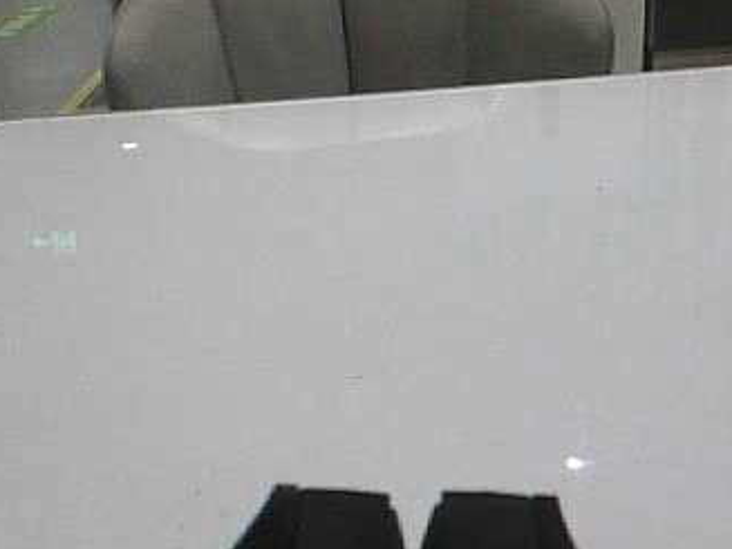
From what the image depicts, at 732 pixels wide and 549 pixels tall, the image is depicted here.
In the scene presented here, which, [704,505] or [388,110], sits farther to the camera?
[388,110]

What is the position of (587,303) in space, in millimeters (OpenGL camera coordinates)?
(109, -14, -535)

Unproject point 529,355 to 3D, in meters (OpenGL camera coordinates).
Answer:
(0.074, -0.036, -0.492)

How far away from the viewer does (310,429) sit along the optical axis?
1.491 feet

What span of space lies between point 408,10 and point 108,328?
0.666 metres

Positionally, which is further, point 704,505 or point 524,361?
point 524,361

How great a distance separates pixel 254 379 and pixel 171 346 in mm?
60

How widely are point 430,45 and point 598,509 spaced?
812 millimetres

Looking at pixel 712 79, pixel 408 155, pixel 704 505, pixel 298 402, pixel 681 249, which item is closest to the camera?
pixel 704 505

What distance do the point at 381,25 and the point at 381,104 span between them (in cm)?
28.6

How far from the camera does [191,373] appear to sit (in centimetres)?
50.9

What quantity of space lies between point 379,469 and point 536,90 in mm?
521

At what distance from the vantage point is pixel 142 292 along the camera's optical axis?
597 millimetres

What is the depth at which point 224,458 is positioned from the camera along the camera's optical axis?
44.2 centimetres

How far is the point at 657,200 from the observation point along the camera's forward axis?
646mm

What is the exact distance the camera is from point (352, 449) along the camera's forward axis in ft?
1.434

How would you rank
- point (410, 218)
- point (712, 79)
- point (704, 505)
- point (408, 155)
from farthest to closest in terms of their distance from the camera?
1. point (712, 79)
2. point (408, 155)
3. point (410, 218)
4. point (704, 505)

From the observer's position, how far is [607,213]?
2.085ft

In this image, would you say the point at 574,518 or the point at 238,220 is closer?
the point at 574,518

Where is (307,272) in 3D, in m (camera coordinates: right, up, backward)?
(-0.032, 0.001, -0.601)

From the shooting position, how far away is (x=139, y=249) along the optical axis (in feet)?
2.143

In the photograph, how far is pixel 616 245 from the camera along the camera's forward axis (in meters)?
0.595

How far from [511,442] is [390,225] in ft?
0.809
